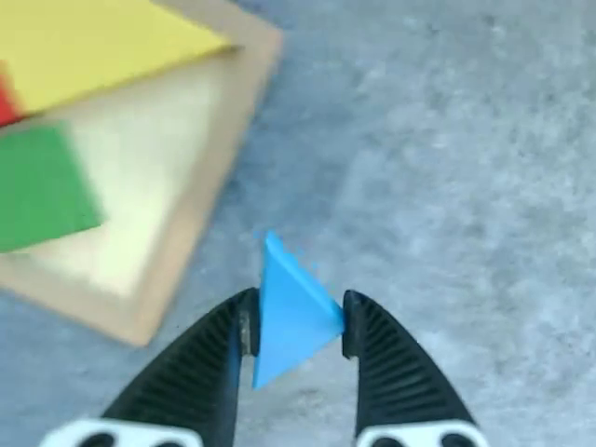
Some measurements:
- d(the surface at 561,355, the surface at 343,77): 14 cm
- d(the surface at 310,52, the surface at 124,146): 7 cm
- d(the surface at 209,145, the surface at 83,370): 10 cm
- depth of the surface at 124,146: 14 cm
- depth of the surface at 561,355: 17 cm
